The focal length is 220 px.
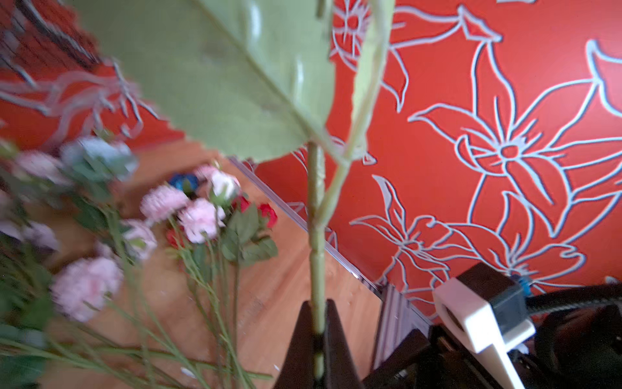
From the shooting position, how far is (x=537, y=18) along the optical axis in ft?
1.160

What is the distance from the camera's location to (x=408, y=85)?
0.464m

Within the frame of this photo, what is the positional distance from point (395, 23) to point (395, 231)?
46.0cm

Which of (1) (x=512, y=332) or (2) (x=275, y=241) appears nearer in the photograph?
(1) (x=512, y=332)

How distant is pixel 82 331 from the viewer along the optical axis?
0.305 metres

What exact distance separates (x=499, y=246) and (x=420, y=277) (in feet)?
0.686

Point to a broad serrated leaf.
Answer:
[219,84]

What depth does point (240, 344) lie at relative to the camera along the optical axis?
388 mm

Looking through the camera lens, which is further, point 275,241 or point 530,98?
point 275,241

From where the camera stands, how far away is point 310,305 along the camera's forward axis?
0.292 ft

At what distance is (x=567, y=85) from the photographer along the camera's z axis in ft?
1.205

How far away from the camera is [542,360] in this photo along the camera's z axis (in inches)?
7.06

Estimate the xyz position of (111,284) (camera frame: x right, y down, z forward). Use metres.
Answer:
(-0.304, 0.135, 0.323)

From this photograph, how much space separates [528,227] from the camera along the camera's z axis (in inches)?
18.55

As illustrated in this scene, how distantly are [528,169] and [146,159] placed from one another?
83.5 centimetres

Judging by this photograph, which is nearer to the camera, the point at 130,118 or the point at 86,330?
the point at 86,330

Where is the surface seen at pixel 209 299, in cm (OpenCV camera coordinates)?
(-20.0, 19.8, 41.0)

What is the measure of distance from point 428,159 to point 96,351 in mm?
654
